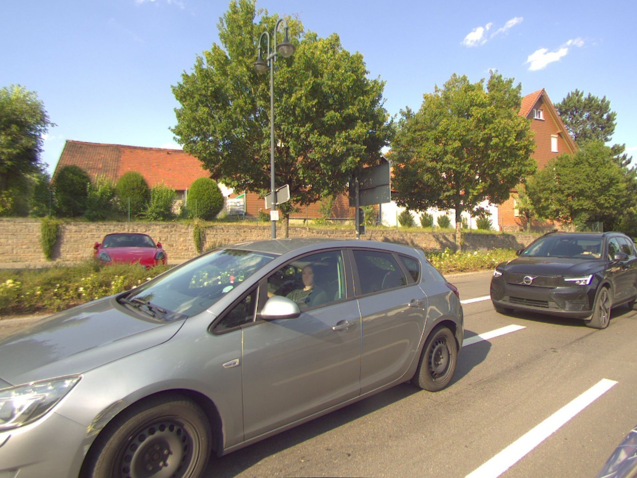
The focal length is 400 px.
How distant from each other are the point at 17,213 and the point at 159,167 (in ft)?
67.0

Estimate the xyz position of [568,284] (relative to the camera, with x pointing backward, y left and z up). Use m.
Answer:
(-6.43, -4.12, -0.71)

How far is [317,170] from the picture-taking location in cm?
1481

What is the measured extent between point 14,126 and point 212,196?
9.71 meters

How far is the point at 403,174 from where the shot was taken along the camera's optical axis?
18621mm

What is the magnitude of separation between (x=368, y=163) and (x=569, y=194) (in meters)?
17.5

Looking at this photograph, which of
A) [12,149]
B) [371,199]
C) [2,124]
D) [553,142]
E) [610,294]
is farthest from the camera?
[553,142]

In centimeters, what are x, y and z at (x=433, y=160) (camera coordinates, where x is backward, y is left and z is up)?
(-1887, -554, 363)

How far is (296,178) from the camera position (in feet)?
46.6

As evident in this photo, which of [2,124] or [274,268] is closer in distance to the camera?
[274,268]

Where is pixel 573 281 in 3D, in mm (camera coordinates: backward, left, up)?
(-6501, -4255, -670)

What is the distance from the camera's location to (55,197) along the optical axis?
2025 centimetres

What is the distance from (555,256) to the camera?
7.20 meters

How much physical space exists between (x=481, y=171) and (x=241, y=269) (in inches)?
689

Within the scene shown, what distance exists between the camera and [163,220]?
2214 centimetres

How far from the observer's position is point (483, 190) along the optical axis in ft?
67.7

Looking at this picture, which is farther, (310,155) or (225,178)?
(225,178)

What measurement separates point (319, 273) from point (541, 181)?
84.2 ft

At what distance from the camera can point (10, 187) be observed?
19814 millimetres

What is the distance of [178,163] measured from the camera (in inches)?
1628

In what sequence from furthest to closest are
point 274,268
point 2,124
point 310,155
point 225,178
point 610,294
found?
1. point 2,124
2. point 225,178
3. point 310,155
4. point 610,294
5. point 274,268

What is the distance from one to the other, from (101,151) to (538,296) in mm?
42705

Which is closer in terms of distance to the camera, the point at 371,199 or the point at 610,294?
the point at 610,294
